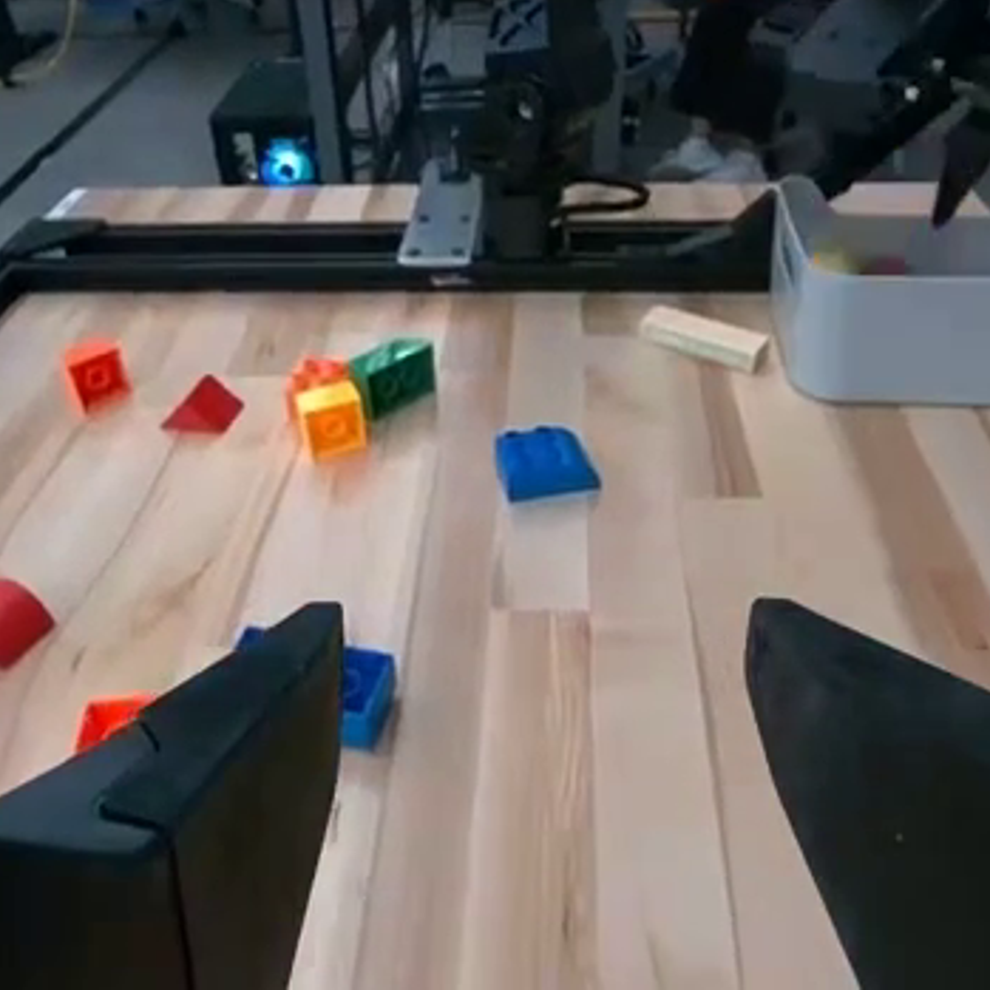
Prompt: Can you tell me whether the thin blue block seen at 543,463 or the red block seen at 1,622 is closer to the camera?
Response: The red block

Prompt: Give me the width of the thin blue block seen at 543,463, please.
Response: About 0.045 m

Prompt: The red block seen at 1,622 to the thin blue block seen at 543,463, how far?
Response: About 0.257 m

